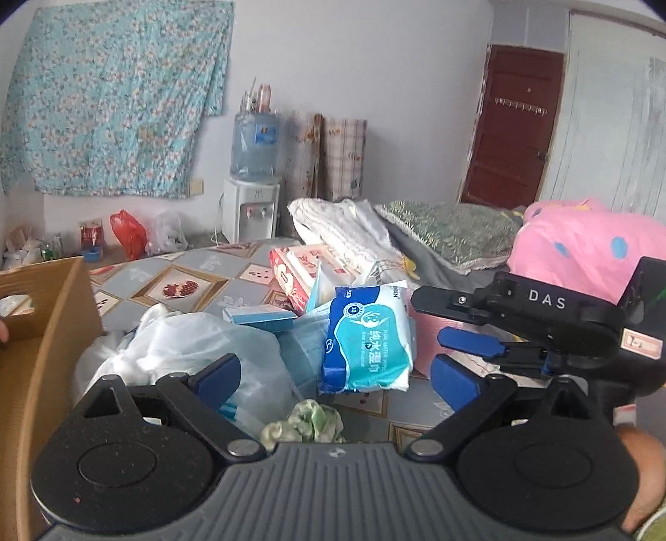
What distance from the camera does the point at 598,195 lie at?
5.552 feet

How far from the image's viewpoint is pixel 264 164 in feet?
5.18

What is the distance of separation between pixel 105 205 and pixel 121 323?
1.49 meters

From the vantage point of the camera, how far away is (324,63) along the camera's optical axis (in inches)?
63.09

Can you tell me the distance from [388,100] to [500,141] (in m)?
1.17

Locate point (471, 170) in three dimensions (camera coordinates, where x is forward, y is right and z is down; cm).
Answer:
(267.3, 128.3, -109.7)

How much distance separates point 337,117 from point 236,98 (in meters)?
0.68

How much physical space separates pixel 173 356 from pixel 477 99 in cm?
318.8

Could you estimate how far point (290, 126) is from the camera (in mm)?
1647

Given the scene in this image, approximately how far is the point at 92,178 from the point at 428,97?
7.935 feet

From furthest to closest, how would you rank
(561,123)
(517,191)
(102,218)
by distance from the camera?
(517,191) → (561,123) → (102,218)

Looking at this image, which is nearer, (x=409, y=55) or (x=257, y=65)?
(x=257, y=65)

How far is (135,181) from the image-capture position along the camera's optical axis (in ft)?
4.59

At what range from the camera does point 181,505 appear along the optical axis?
0.04 meters

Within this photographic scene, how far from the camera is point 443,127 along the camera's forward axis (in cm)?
233.9

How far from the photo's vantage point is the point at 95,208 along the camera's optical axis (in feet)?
4.34

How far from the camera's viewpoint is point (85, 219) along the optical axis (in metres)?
1.31

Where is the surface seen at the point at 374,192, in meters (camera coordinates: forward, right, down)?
(2.291, 0.272, -0.700)

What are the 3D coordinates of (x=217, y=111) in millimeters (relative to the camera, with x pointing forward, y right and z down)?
(1470, -678, -972)

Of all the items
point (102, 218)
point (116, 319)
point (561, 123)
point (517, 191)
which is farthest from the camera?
point (517, 191)

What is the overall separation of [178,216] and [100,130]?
2.383ft

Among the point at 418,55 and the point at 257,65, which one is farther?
the point at 418,55

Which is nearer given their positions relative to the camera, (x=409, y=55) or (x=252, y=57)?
(x=252, y=57)
